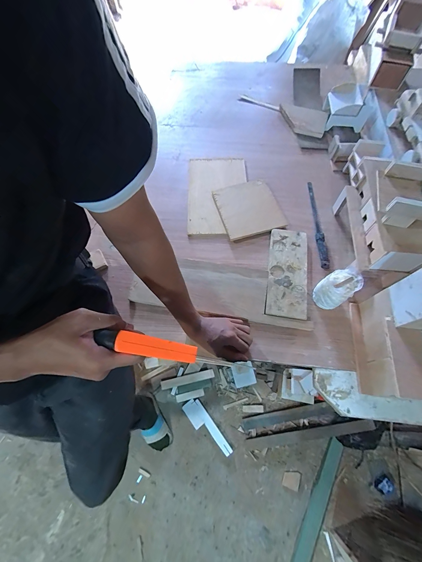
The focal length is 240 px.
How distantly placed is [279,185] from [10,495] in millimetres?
1625

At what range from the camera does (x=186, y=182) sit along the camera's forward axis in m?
0.75

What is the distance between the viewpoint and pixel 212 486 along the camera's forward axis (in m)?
1.03

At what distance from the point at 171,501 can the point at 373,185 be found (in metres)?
1.34

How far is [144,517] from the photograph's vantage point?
987mm

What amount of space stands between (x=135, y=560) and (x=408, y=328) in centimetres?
127.8

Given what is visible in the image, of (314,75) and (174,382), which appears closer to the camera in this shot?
(314,75)

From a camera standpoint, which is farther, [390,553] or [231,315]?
[390,553]

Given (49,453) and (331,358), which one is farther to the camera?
(49,453)

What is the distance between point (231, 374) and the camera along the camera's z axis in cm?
116.9

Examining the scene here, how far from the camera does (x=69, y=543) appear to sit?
3.124 ft

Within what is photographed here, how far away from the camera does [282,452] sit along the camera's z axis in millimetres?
1070

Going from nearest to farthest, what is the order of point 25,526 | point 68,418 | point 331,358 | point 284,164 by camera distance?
point 68,418
point 331,358
point 284,164
point 25,526

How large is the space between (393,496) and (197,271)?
4.026 feet

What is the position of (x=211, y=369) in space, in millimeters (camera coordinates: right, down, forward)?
(3, 427, 1168)

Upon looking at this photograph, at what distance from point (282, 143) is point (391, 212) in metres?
0.50

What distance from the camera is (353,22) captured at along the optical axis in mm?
1452

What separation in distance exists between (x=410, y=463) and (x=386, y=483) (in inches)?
4.91

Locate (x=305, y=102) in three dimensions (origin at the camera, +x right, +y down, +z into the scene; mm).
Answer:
(340, -644, 871)

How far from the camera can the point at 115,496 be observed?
101.4 centimetres

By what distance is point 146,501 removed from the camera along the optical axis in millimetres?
1014

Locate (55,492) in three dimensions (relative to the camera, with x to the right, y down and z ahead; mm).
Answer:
(-655, 892, 1020)

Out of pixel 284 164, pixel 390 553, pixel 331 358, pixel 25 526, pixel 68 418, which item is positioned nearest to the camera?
pixel 68 418
